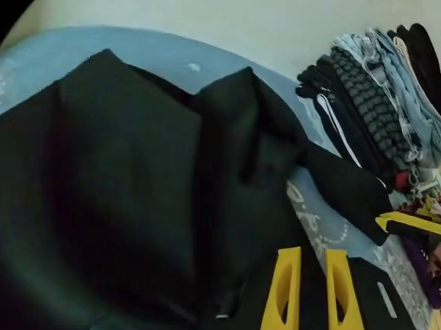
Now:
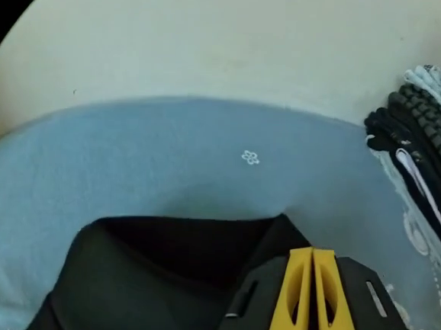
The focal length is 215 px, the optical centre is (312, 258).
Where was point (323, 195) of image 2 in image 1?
hidden
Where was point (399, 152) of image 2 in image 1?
[319, 96]
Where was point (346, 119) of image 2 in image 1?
[281, 72]
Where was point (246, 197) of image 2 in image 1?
[187, 82]
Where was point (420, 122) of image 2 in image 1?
[337, 72]
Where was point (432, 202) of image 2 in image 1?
[341, 133]
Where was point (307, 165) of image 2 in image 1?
hidden
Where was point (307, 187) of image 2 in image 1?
hidden
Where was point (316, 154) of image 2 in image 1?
hidden
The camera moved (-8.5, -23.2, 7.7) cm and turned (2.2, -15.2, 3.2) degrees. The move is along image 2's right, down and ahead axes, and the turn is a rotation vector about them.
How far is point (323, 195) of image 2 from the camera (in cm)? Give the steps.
In image 1: hidden, so can't triangulate
Depth by eye ~ 37.1 cm
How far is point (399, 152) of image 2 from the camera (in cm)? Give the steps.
In image 1: (319, 96)
Lens distortion: too large to triangulate
Depth by eye ~ 52.1 cm
